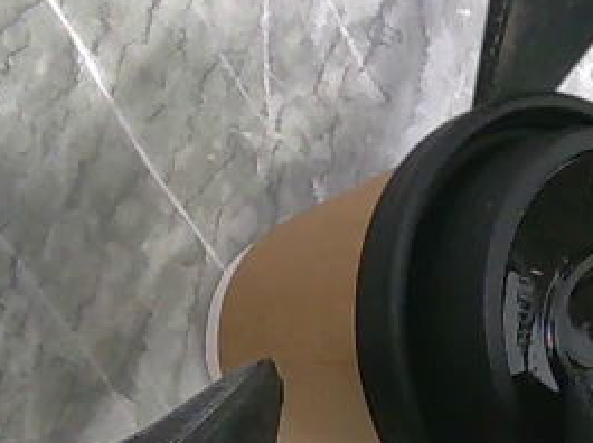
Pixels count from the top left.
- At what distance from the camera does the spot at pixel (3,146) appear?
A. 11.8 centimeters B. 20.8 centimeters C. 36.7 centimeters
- B. 20.8 centimeters
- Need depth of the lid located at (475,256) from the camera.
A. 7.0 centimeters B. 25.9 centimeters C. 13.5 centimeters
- C. 13.5 centimeters
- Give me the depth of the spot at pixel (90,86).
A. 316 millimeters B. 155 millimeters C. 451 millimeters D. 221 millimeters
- D. 221 millimeters
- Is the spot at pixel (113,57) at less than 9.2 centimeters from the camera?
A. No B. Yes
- A. No
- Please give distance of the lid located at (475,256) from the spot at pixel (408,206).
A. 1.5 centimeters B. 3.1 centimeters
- A. 1.5 centimeters
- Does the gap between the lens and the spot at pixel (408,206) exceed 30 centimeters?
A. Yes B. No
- B. No
